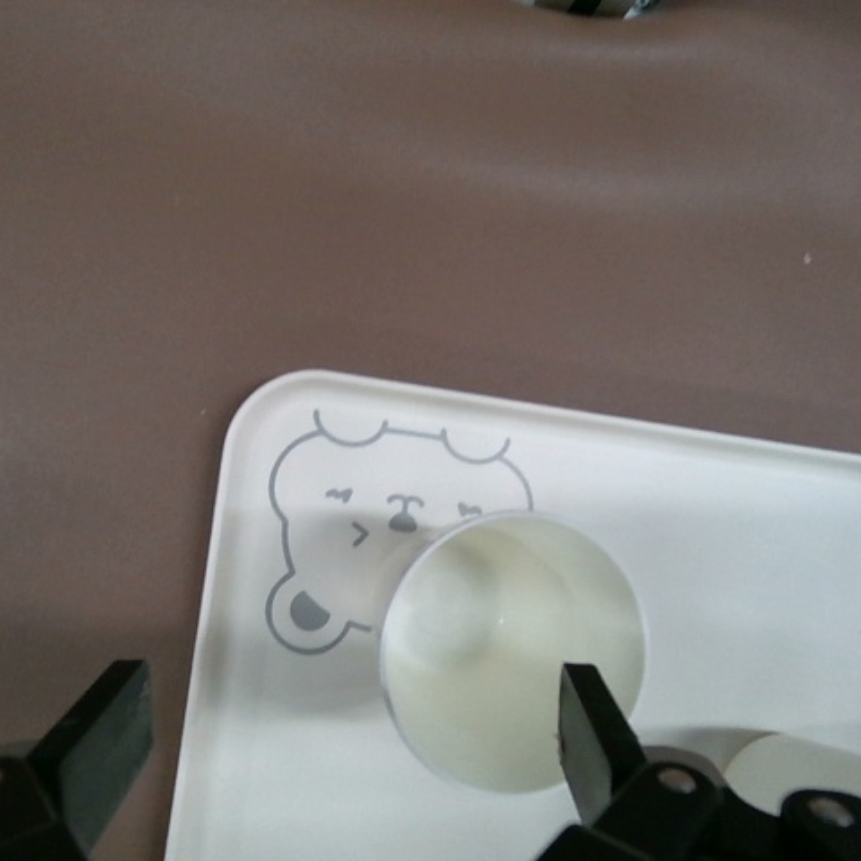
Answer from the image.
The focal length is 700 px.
[request] If I wanted my jaws lined up with the tray located at (x=781, y=564), how far would I slide sideways?
[reply] 174 millimetres to the right.
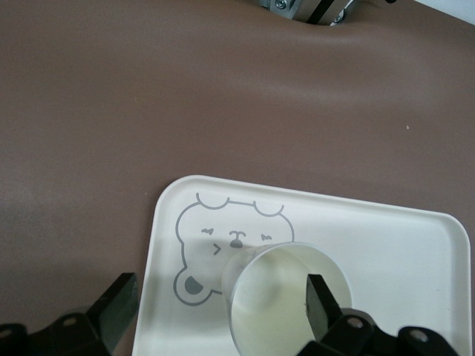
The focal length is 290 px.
[request] If I wanted my jaws lined up with the cup located at (x=264, y=277), how far would I slide sideways?
[reply] 31 millimetres to the right.
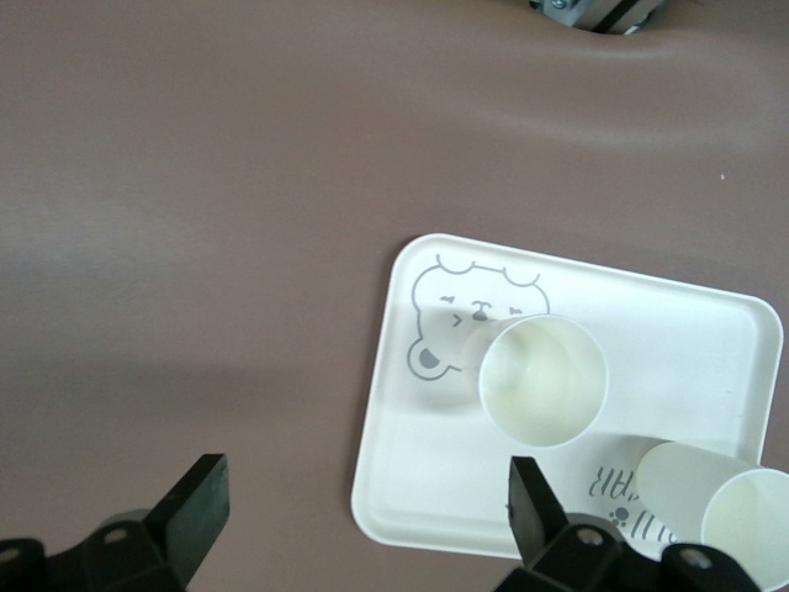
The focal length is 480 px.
[request] If I wanted my jaws lined up with the cup located at (x=737, y=512), how far would I slide sideways?
[reply] 242 millimetres to the right.
